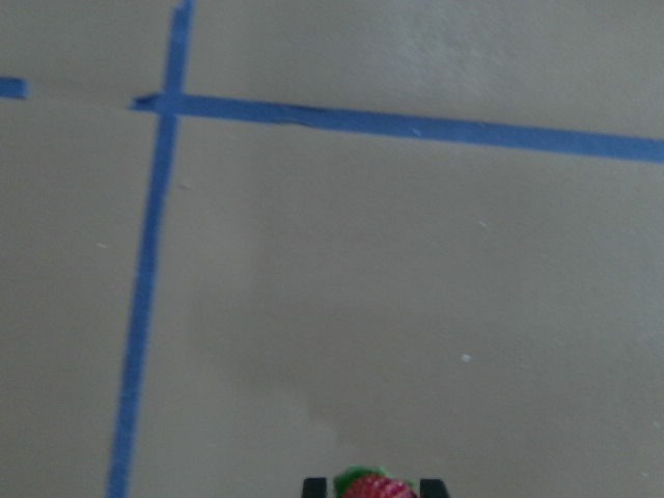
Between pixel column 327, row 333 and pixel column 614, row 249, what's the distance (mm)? 133 mm or so.
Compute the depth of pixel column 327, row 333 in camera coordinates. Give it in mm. Roughly 220 mm from the viewpoint.
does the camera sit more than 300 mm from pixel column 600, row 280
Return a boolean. False
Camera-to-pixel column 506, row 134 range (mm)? Somewhere near 220 mm.
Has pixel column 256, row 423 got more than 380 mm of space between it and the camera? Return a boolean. False
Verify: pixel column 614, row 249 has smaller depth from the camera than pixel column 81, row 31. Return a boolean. True
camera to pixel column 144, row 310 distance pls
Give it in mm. The depth is 229 mm.
